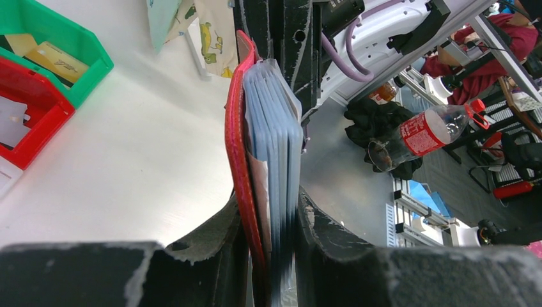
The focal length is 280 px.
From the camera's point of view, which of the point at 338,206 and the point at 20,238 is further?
the point at 338,206

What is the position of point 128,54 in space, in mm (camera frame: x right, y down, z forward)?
(-307, -210, 574)

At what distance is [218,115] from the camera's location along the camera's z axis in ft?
2.087

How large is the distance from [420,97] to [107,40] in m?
1.344

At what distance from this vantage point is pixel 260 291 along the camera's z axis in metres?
0.104

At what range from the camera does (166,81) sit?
59.7cm

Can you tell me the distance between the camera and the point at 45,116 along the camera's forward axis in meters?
0.405

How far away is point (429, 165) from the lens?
9.874 ft

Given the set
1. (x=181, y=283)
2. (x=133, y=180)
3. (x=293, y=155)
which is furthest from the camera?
(x=133, y=180)

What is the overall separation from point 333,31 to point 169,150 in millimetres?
382

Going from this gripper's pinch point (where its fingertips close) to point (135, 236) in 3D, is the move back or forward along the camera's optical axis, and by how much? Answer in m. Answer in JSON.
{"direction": "forward", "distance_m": 0.293}

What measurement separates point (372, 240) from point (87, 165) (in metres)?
0.670

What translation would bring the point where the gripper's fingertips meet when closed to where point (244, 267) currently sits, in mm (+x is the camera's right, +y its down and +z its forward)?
(-10, 24, -46)

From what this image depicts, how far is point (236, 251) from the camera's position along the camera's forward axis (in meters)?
0.083

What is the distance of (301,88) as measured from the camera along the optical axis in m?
0.222

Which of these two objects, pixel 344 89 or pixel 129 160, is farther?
pixel 344 89

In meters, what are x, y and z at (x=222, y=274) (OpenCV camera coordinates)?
(-0.012, 0.027, 0.062)

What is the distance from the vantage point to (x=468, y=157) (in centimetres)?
379.7

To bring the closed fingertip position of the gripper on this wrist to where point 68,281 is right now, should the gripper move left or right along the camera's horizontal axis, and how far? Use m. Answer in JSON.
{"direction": "left", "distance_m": 0.022}

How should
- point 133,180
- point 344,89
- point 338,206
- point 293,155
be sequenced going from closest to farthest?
1. point 293,155
2. point 133,180
3. point 338,206
4. point 344,89

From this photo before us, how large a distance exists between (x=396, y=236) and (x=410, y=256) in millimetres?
864

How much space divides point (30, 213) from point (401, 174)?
3.036ft

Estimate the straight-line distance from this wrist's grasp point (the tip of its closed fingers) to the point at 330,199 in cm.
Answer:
59.2

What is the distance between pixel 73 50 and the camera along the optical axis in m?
0.491

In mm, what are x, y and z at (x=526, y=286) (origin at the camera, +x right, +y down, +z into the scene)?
(28, 15, 31)

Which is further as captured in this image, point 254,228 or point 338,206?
point 338,206

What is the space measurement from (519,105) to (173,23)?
3507 mm
